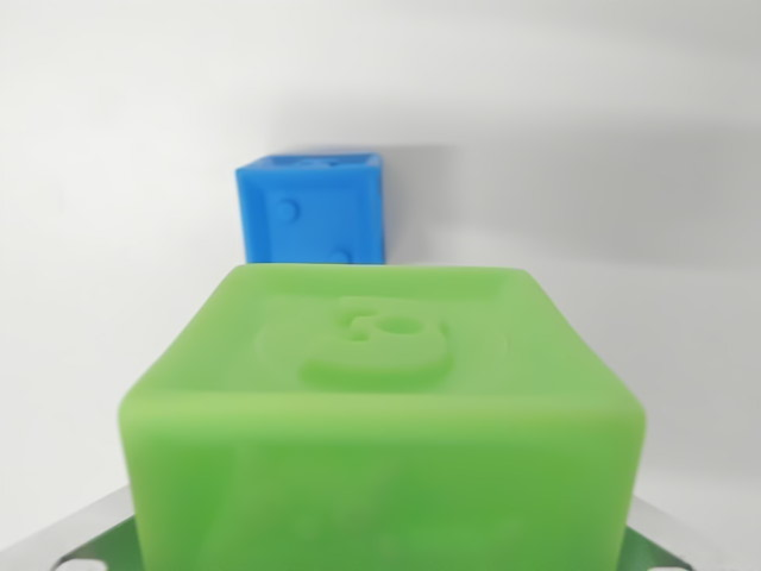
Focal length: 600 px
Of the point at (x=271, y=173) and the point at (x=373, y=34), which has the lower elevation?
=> the point at (x=373, y=34)
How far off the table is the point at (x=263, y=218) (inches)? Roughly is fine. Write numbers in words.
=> two inches
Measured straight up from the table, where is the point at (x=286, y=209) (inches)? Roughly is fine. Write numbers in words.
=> two inches
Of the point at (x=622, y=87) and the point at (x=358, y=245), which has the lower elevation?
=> the point at (x=622, y=87)
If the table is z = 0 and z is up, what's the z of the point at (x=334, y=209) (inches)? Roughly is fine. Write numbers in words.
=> two inches
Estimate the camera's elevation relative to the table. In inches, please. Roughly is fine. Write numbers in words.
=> eleven inches
